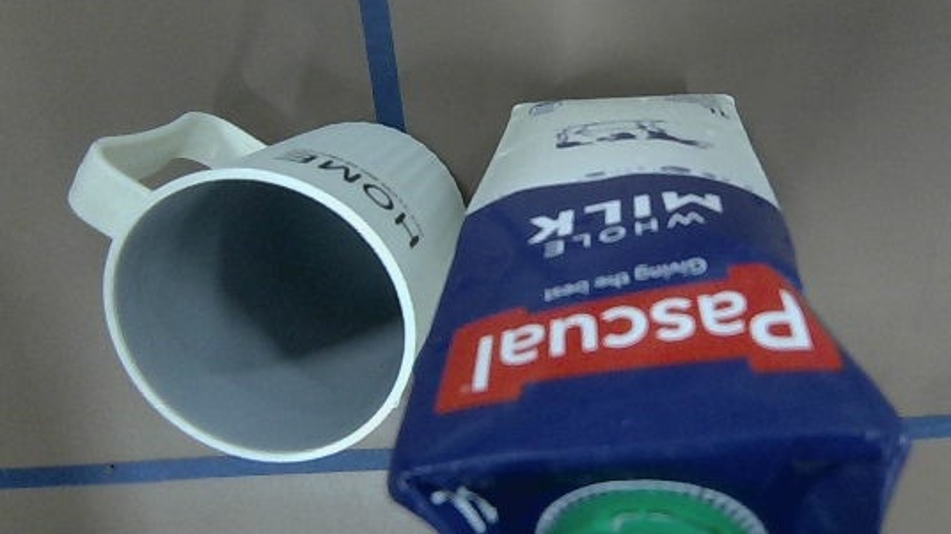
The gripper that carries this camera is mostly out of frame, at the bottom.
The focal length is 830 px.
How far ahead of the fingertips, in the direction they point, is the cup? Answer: 13.5 cm
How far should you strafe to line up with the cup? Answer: Left by 11.8 cm
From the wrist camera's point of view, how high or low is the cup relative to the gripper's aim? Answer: Up by 2.2 cm
